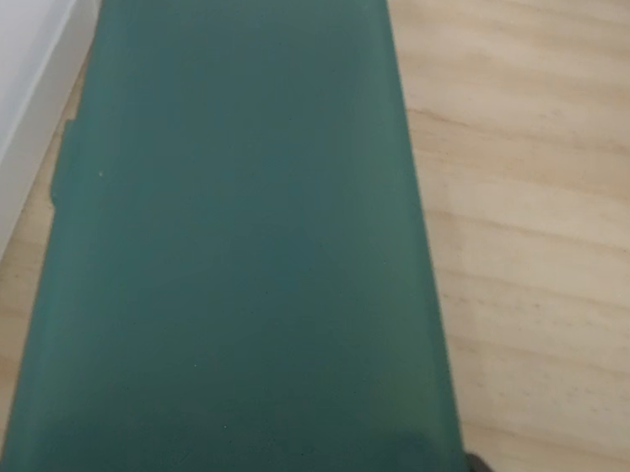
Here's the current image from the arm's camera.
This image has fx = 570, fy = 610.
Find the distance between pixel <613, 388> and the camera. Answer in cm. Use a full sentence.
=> Pixel <613, 388> is at a depth of 13.5 centimeters.
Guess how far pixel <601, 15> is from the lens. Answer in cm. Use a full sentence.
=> The camera's distance to pixel <601, 15> comes out to 19.4 centimeters.
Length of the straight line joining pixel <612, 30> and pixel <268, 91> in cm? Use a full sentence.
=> The segment joining pixel <612, 30> and pixel <268, 91> has a length of 13.4 centimeters.
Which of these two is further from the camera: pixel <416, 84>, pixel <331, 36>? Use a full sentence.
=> Of pixel <416, 84> and pixel <331, 36>, the more distant from the viewpoint is pixel <416, 84>.
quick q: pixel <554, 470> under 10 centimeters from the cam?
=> No
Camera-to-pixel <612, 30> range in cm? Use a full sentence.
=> From the lens, pixel <612, 30> is about 19.1 centimeters away.
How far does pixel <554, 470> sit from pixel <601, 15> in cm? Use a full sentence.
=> As the crow flies, pixel <601, 15> to pixel <554, 470> is 13.7 centimeters.
